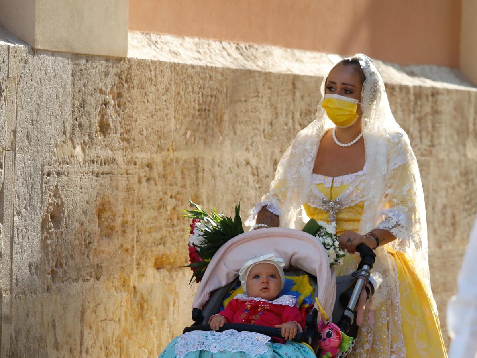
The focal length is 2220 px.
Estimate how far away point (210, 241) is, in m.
10.156
